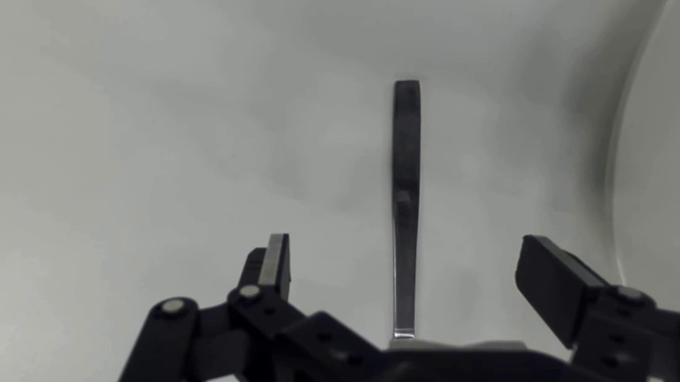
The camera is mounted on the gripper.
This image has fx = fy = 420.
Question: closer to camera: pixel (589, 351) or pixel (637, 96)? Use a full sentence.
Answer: Measured from the camera, the closer of pixel (589, 351) and pixel (637, 96) is pixel (589, 351).

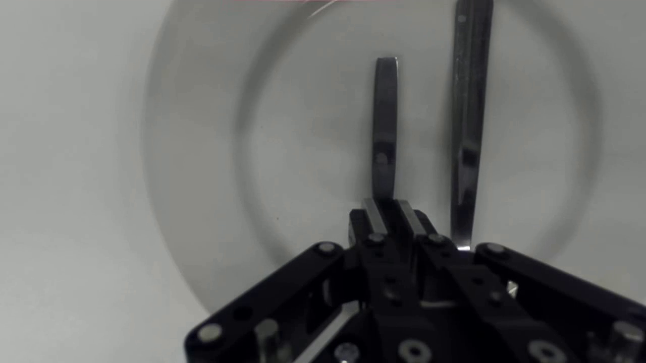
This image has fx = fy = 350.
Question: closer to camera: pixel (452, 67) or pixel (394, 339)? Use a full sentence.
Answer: Measured from the camera, the closer of pixel (452, 67) and pixel (394, 339) is pixel (394, 339).

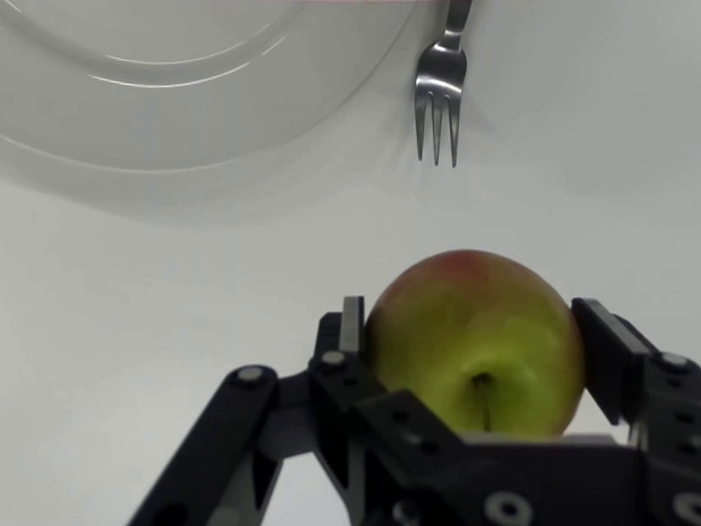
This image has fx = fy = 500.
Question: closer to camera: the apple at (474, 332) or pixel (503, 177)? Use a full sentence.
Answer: Measured from the camera, the closer of the apple at (474, 332) and pixel (503, 177) is the apple at (474, 332).

